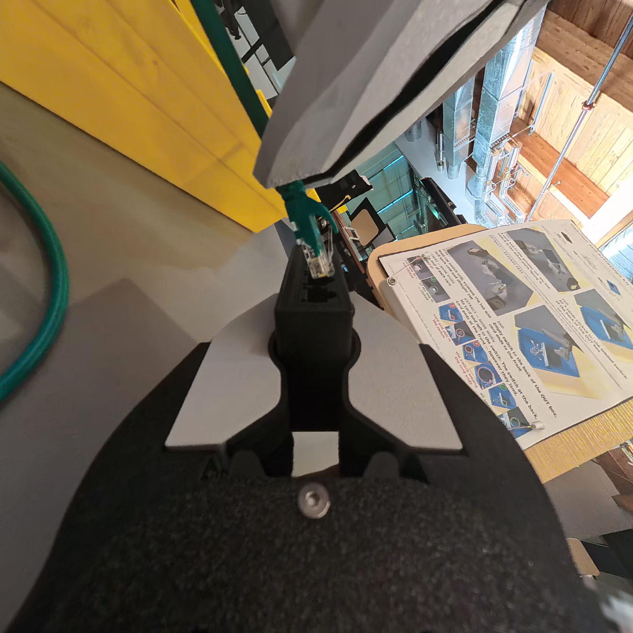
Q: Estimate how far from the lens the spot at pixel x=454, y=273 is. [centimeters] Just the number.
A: 38.7
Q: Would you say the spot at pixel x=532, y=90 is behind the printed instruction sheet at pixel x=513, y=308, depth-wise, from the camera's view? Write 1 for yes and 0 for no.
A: 1
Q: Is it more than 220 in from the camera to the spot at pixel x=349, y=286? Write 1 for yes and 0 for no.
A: 0
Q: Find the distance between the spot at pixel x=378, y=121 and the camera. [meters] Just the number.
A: 0.086
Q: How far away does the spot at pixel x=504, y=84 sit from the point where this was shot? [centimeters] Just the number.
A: 288.5
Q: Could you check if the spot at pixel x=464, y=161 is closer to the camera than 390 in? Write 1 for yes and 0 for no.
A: 1
